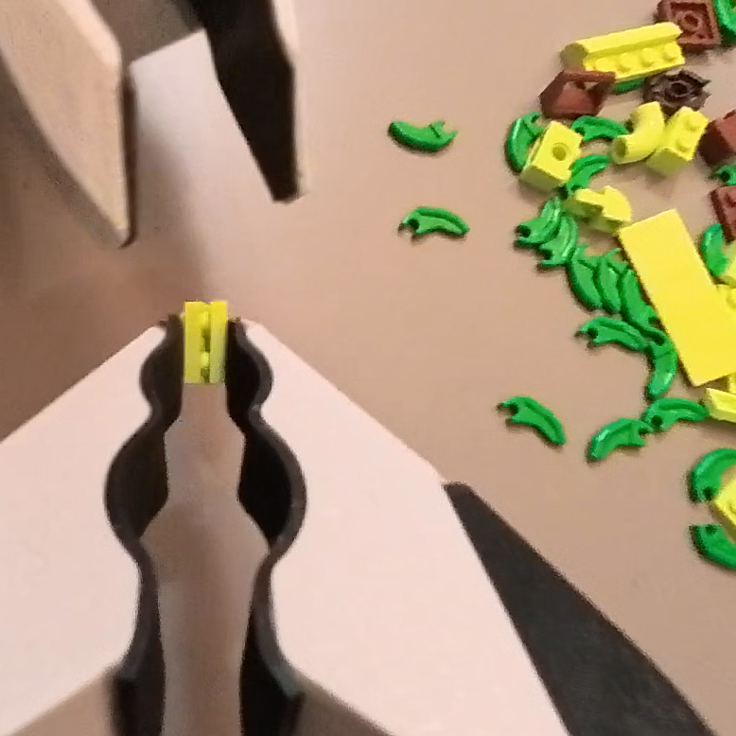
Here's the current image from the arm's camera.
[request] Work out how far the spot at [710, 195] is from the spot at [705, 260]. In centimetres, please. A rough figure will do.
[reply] 2 cm.
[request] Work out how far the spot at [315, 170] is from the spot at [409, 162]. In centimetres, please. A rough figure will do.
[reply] 3 cm.
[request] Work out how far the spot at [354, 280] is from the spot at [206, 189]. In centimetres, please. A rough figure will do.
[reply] 5 cm.
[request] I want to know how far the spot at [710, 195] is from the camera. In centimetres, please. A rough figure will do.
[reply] 26 cm.
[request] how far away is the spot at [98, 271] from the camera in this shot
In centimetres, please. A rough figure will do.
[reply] 19 cm.
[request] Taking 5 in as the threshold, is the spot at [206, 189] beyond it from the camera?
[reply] Yes.
